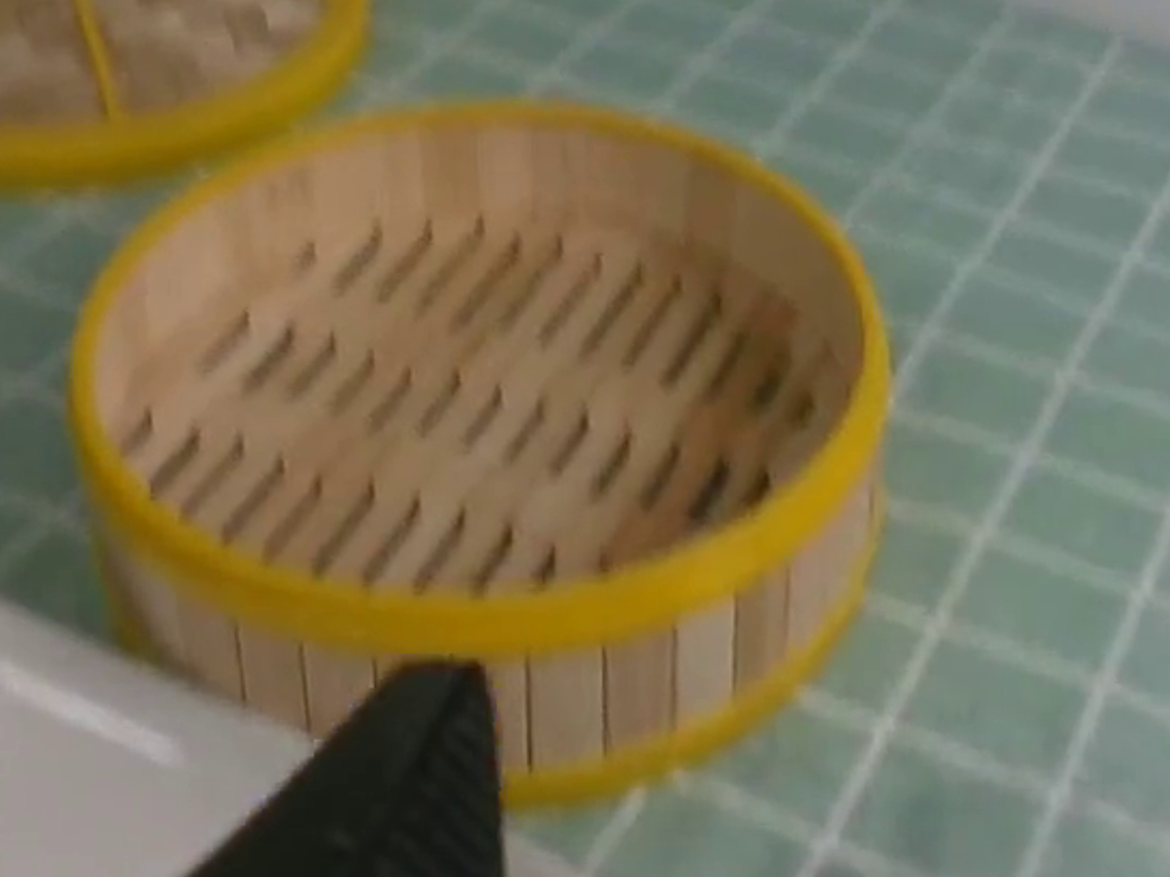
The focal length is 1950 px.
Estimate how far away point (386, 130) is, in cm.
62.4
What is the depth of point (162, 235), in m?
0.569
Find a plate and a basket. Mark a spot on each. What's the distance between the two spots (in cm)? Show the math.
Plate: at (52, 777), depth: about 48.4 cm
Basket: at (482, 372), depth: about 58.7 cm
Gap in the image plane: about 13.2 cm
Depth gap = 58.7 - 48.4 = 10.3 cm
Straight-line distance = sqrt(gap in the image plane^2 + depth gap^2) = sqrt(13.2^2 + 10.3^2) = 16.7 cm
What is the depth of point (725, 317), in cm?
61.3
